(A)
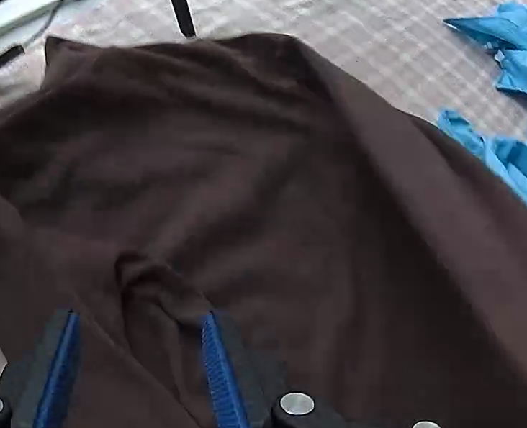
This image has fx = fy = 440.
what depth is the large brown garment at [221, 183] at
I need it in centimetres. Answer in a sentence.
The range from the camera to the large brown garment at [221, 183] is 32.2 cm.
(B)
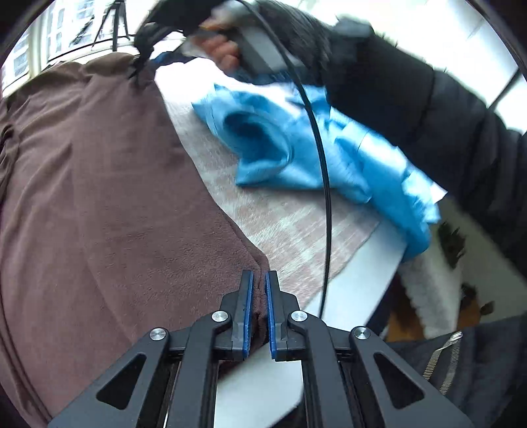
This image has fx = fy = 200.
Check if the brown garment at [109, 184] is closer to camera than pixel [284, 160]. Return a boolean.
True
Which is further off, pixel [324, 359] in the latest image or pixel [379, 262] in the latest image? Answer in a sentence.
Seen from the camera, of pixel [324, 359] in the latest image and pixel [379, 262] in the latest image the further one is pixel [379, 262] in the latest image.
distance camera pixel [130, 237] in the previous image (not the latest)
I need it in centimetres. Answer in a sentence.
Looking through the camera, pixel [130, 237] in the previous image (not the latest) is about 28.5 cm away.
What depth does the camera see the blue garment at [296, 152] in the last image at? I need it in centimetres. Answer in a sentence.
The range from the camera to the blue garment at [296, 152] in the last image is 21.7 cm.
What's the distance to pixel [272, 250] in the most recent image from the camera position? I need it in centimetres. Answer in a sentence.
Pixel [272, 250] in the most recent image lies at roughly 18.9 cm from the camera.
